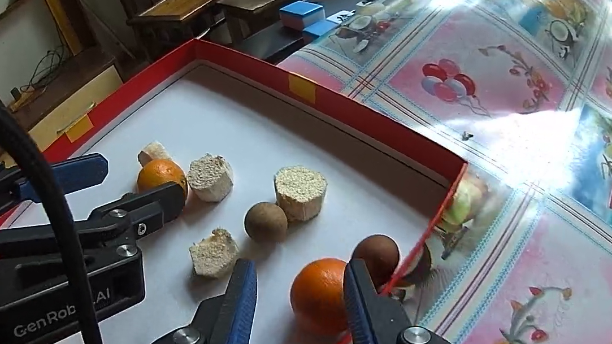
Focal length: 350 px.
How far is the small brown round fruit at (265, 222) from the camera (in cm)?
17.9
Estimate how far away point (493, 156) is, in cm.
21.2
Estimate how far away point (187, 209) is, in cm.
20.9
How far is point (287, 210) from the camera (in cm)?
18.8
